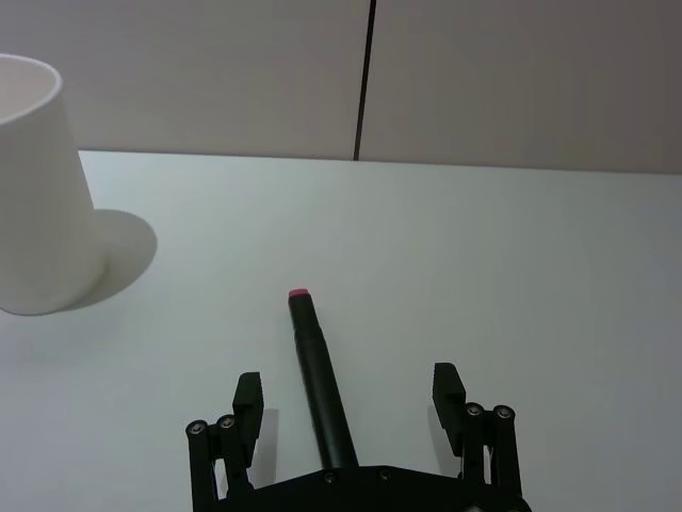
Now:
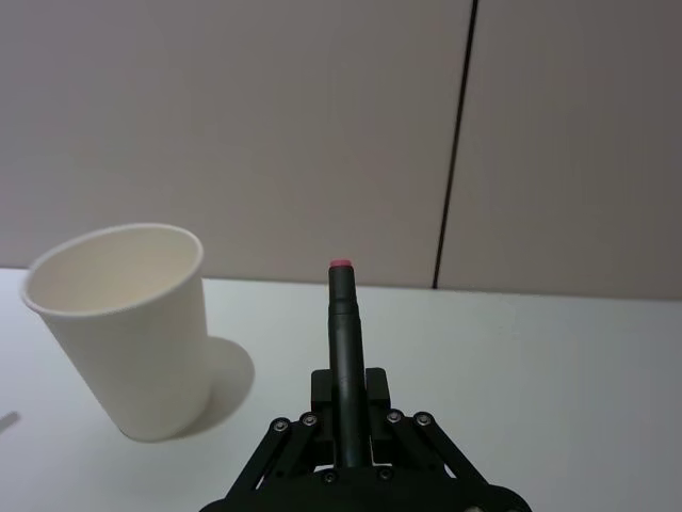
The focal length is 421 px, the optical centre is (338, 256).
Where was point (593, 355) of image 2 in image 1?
[504, 218]
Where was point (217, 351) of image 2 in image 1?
[114, 224]
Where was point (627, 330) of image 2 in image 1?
[537, 195]
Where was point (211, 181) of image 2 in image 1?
[88, 23]
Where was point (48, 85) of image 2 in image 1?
out of view
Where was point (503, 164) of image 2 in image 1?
[427, 13]
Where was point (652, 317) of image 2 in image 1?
[561, 183]
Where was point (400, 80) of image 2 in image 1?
out of view
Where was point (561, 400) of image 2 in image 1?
[470, 258]
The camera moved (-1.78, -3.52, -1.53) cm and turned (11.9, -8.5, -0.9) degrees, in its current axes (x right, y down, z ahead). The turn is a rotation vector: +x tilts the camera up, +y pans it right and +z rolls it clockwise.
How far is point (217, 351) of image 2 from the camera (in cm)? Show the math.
Match in image 1: (114, 224)
Lens distortion: small
Without the rotation = (114, 224) rotated by (-11.9, 8.5, 0.9) degrees = (188, 308)
Parallax in y = 308 - 351 = -43 px
Pixels from centre = 308 - 256 = 52 px
Depth = (focal length · move down - pixels from centre · move ahead) / parallax = (421 · (-3.52) - 52 · (-1.53)) / (-43) = (-1481.92 - (-79.56)) / (-43) = -1402.36 / (-43) = 32.6 cm
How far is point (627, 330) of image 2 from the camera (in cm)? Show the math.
Match in image 1: (537, 195)
Lens distortion: small
Without the rotation = (537, 195) rotated by (-11.9, 8.5, 0.9) degrees = (618, 285)
Parallax in y = 285 - 330 = -45 px
Pixels from centre = 285 - 256 = 29 px
Depth = (focal length · move down - pixels from centre · move ahead) / parallax = (421 · (-3.52) - 29 · (-1.53)) / (-45) = (-1481.92 - (-44.37)) / (-45) = -1437.55 / (-45) = 31.9 cm
